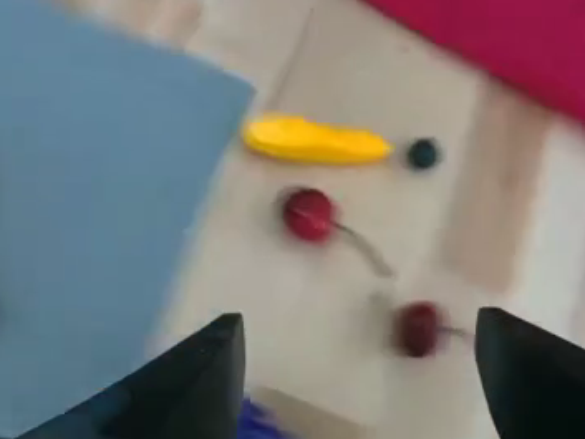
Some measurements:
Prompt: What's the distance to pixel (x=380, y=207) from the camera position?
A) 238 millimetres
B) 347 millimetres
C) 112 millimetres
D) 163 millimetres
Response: A

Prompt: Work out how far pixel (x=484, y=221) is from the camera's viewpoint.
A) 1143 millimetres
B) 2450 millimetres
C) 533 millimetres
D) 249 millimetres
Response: D

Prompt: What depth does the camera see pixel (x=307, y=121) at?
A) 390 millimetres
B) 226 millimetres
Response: B

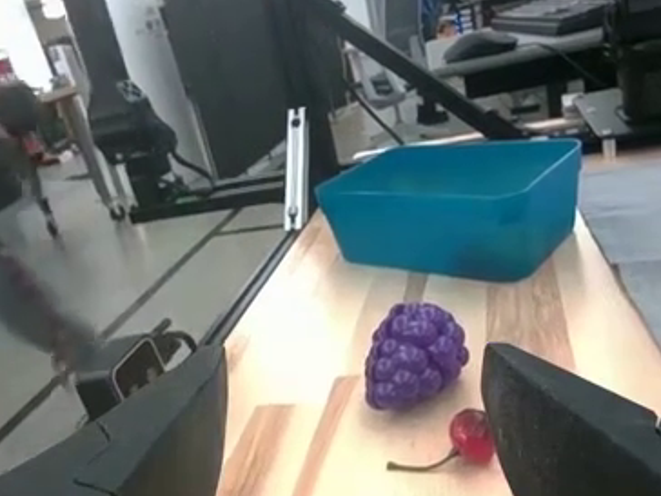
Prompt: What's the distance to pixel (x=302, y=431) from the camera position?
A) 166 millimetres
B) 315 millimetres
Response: B

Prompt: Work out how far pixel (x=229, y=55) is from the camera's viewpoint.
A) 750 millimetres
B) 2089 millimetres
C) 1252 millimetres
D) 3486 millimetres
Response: D

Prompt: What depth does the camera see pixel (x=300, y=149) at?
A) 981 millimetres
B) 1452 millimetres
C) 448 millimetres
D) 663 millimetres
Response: D

